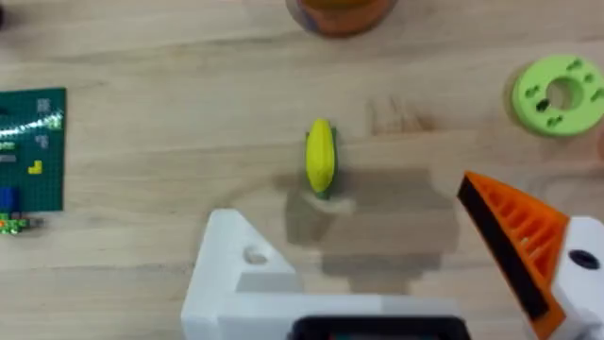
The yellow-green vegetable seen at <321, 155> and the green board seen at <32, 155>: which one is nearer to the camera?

The yellow-green vegetable

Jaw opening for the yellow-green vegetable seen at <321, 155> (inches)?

1.4 inches

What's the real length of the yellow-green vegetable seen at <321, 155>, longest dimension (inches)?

3.6 inches

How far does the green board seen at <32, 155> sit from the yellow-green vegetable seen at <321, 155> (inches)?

14.9 inches

